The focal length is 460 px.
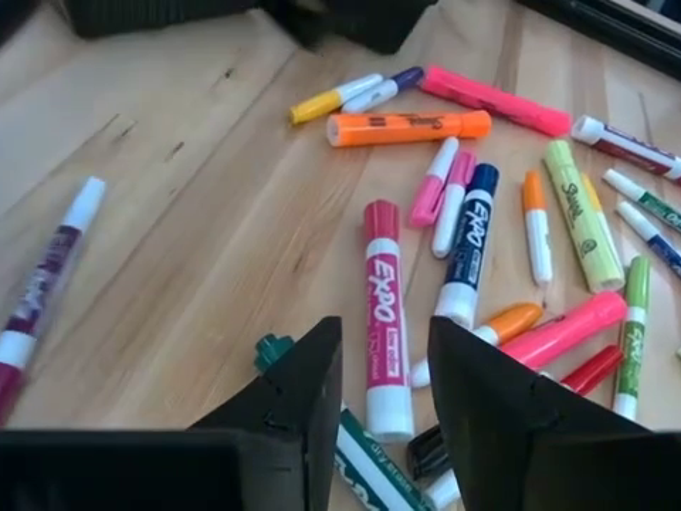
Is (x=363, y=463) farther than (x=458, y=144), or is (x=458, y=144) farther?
(x=458, y=144)

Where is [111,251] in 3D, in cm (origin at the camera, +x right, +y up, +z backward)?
(-9.8, 0.1, -19.7)

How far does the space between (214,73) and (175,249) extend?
134 mm

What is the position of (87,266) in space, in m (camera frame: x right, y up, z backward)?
(-0.105, -0.004, -0.191)

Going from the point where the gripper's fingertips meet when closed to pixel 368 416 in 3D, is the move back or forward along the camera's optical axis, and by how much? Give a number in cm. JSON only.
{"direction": "forward", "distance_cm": 6.7}

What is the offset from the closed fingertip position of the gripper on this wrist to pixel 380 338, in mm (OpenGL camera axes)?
(5, -14, -81)

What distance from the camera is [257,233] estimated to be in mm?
224

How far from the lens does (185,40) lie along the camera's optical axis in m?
0.294

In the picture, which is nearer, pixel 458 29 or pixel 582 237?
pixel 582 237

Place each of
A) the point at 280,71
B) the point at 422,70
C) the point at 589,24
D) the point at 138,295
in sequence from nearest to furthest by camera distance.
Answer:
1. the point at 138,295
2. the point at 280,71
3. the point at 422,70
4. the point at 589,24

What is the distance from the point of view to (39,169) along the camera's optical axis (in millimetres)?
211

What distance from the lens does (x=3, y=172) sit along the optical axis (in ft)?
0.672

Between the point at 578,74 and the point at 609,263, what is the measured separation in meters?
0.257

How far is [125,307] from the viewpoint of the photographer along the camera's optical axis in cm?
18.5

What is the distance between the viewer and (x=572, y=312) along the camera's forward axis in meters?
0.234

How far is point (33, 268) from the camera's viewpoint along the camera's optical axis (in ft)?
0.603

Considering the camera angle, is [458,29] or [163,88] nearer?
[163,88]

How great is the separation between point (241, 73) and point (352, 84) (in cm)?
7.1

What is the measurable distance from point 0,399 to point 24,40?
206 millimetres

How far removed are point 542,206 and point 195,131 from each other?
0.209 m

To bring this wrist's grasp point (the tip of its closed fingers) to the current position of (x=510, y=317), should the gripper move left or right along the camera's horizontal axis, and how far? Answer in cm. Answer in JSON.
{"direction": "right", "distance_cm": 7.2}

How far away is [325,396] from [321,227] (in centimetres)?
16.8

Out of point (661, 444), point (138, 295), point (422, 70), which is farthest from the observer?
point (422, 70)

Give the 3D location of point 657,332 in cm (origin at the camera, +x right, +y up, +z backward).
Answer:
(18.4, -4.5, -26.1)

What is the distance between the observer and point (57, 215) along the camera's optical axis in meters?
0.200

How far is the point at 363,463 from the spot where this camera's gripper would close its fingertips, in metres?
0.073

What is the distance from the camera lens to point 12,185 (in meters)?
0.202
